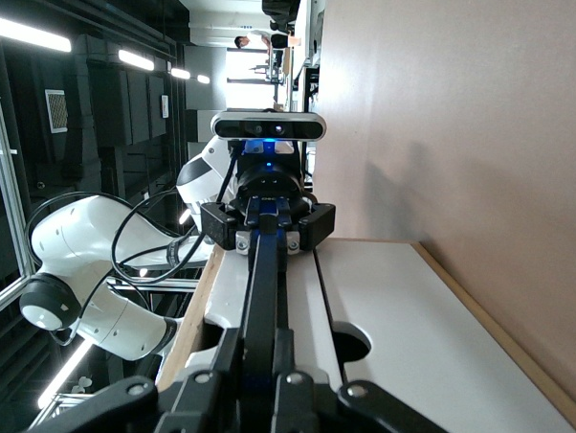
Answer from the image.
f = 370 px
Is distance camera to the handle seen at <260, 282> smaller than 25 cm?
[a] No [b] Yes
[b]
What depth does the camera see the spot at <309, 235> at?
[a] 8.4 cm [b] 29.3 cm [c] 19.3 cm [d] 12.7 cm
[b]
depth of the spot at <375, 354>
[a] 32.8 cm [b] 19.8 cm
[b]
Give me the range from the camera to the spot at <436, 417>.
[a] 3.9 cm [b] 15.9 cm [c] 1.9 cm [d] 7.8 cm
[b]
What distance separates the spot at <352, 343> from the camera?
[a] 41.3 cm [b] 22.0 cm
[b]
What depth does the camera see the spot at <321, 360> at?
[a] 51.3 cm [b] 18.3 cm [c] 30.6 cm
[b]
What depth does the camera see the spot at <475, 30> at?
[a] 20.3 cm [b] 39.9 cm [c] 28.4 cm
[c]
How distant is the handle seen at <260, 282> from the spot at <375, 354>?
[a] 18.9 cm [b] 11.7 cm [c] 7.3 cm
[c]
